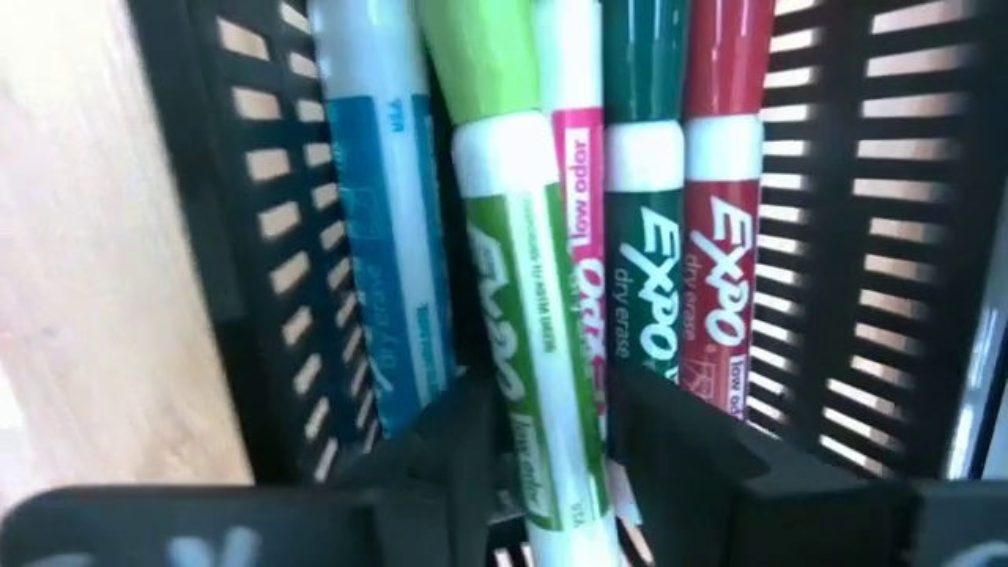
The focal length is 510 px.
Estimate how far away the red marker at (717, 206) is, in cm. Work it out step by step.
Physical size ≈ 1.5 cm
Edge pixels: (686, 204), (756, 209)
Apparent size = √((756 − 686)² + (209 − 204)²) = 70 px
Distance = focal length × physical size ÷ apparent size = 510 × 1.5 ÷ 70 = 10.9 cm
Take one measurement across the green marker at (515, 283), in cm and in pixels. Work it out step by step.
Physical size ≈ 1.5 cm
Edge pixels: (480, 290), (573, 274)
Apparent size = √((573 − 480)² + (290 − 274)²) = 94 px
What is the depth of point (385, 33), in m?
0.08
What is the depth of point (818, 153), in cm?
10.1
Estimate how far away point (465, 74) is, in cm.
7.4
